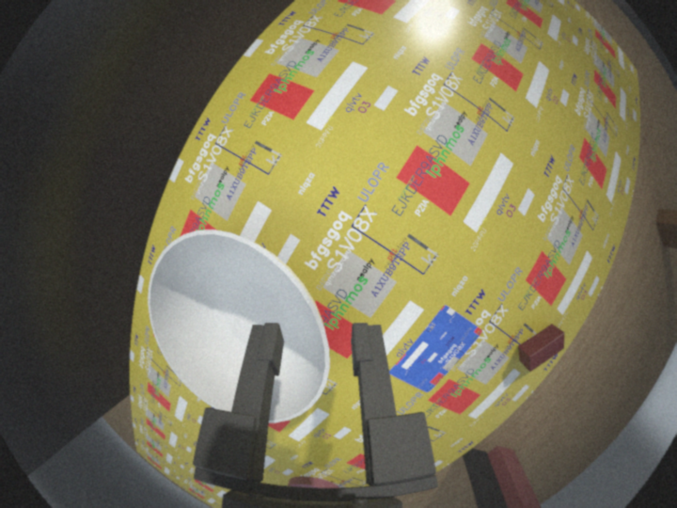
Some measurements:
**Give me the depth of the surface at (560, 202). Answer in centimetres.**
~16.2cm

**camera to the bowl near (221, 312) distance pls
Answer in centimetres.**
~21.7cm

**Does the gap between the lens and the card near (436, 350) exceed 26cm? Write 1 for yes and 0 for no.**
0

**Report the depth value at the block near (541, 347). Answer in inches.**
~6.4in

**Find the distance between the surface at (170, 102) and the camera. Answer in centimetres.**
~27.4cm

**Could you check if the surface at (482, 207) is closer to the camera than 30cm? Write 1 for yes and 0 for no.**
1

